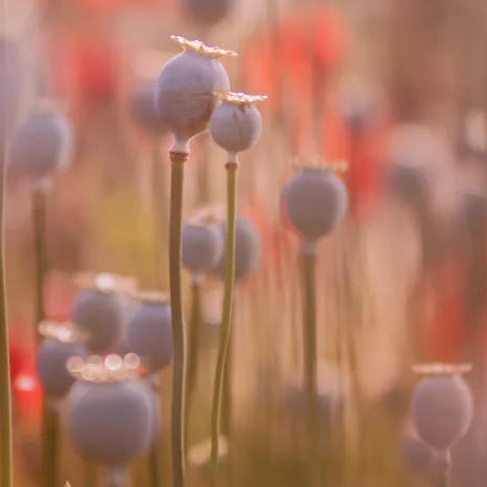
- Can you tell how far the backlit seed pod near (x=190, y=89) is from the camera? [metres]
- The camera is 0.845 metres from the backlit seed pod near (x=190, y=89).
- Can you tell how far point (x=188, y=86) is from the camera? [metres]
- The camera is 0.845 metres from point (x=188, y=86).
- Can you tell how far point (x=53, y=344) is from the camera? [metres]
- The camera is 0.967 metres from point (x=53, y=344).
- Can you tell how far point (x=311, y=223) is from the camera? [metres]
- The camera is 0.982 metres from point (x=311, y=223).
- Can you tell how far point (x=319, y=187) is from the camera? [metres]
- The camera is 0.977 metres from point (x=319, y=187).
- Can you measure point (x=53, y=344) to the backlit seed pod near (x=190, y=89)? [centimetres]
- Roughly 19.2 centimetres.
